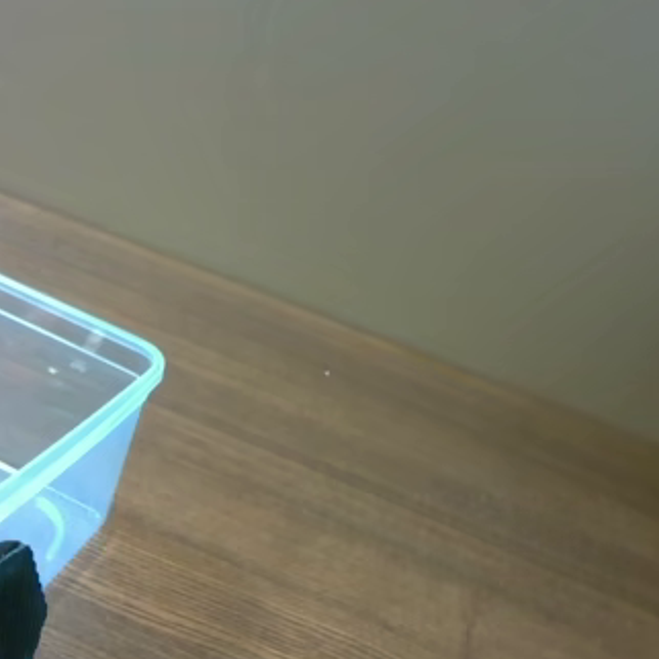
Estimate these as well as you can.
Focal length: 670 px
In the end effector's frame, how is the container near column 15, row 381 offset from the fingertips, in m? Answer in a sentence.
It's 0.173 metres to the left, 0.085 metres down and 0.214 metres forward.
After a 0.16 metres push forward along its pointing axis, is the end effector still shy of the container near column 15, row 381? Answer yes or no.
yes
